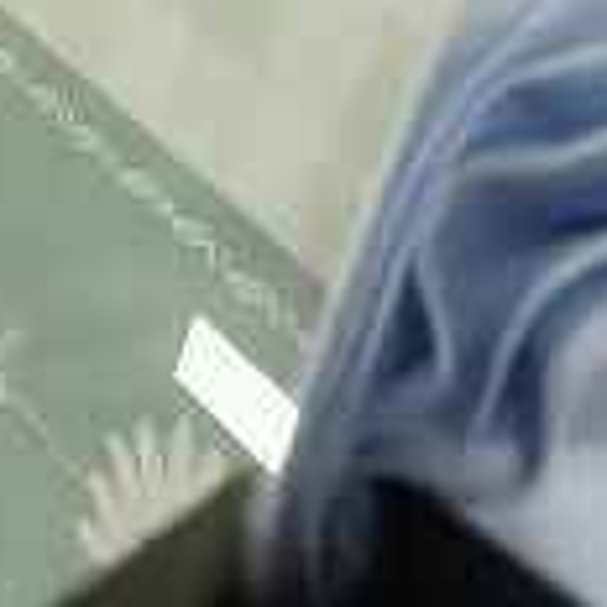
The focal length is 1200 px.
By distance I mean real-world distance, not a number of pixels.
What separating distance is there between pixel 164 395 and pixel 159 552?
0.266 metres

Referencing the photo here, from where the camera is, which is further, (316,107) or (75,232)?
(75,232)

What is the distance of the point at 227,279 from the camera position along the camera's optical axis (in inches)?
15.43

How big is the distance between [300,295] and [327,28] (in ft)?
0.264

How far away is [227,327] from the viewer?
393 mm

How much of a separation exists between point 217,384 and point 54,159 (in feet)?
0.412

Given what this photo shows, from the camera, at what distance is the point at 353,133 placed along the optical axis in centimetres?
34.5

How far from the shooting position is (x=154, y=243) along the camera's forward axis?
42.2 cm

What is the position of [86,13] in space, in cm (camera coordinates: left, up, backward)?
(8.0, 10.8, -44.1)

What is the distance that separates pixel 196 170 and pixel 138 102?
0.040m

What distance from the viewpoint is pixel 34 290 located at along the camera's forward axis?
1.588ft

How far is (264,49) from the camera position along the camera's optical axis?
0.371 metres

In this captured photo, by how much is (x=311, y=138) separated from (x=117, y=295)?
0.117 meters

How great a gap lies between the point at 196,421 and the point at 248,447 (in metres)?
0.029

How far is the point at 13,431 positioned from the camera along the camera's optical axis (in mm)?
504

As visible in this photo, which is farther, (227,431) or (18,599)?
(18,599)

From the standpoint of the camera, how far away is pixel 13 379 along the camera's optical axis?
0.501m

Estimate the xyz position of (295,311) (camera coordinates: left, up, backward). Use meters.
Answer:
(0.002, -0.002, -0.368)

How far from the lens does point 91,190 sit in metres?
0.448

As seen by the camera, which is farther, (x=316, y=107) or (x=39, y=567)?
(x=39, y=567)

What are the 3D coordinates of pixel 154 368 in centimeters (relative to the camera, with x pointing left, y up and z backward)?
(5.3, -2.3, -42.6)
